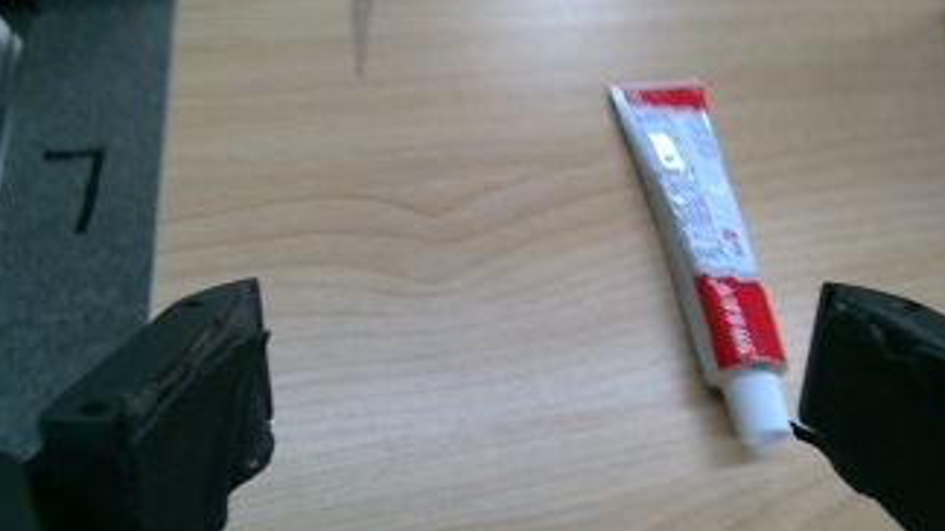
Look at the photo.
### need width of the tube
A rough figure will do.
23 millimeters

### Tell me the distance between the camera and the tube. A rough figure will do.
221 millimeters

